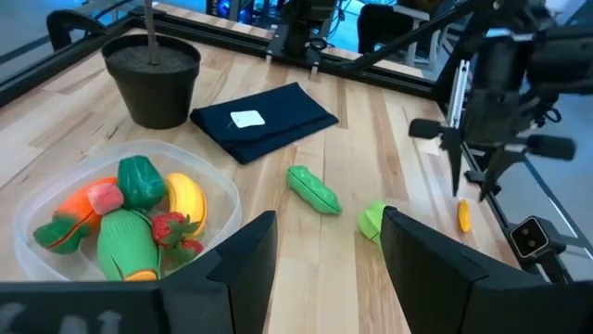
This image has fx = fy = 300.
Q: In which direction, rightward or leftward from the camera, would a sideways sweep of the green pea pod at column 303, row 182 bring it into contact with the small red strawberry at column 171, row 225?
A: leftward
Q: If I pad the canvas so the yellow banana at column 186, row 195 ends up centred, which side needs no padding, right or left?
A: right
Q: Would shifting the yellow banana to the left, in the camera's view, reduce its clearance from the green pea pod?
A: no
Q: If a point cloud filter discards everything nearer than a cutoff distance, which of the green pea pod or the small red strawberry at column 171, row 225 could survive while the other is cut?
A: the green pea pod
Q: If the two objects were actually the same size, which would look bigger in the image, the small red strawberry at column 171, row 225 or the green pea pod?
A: the small red strawberry
